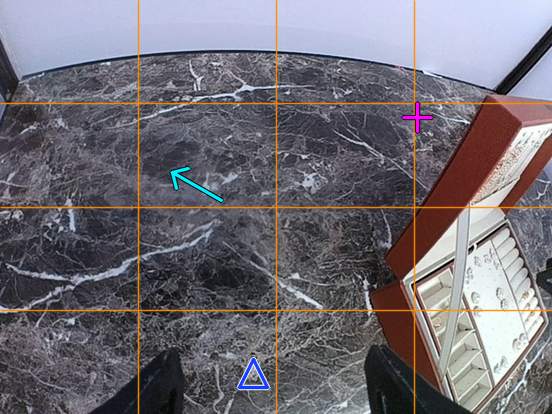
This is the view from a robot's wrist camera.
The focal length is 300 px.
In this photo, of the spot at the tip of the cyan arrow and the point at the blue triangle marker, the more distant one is the spot at the tip of the cyan arrow.
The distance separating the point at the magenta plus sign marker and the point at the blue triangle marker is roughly 45.5cm.
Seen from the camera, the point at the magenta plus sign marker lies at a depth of 44.7cm.
